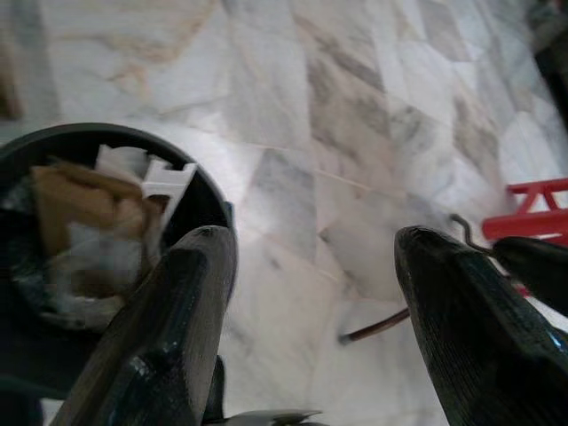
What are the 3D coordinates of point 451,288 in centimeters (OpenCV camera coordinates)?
(3.1, 1.4, 6.8)

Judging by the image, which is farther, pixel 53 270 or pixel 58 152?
pixel 53 270

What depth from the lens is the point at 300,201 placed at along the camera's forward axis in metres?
0.892

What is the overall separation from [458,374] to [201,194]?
1.453 feet

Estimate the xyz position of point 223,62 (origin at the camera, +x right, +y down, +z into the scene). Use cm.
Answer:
(-14.8, -35.6, 84.9)

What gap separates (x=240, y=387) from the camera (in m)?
0.716

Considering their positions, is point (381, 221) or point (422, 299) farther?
point (381, 221)

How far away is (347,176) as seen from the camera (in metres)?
0.988

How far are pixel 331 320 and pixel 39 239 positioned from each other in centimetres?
63.4

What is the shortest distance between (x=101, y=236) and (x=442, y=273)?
0.462 m

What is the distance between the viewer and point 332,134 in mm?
986

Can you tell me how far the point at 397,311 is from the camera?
3.303 feet

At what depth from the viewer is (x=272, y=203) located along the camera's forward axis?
847 millimetres

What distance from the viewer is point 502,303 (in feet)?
0.198

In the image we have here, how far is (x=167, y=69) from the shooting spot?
785mm

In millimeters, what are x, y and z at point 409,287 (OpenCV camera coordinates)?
(31, 18, 90)

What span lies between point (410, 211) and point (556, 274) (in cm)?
101.2

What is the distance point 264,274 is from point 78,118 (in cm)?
48.1

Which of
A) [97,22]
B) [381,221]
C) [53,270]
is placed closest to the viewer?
[53,270]

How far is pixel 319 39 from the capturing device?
1.021m

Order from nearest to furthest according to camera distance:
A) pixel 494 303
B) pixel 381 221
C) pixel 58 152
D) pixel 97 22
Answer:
pixel 494 303
pixel 58 152
pixel 97 22
pixel 381 221

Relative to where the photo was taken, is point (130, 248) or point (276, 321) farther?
point (276, 321)

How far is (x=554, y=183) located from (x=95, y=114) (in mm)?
1507
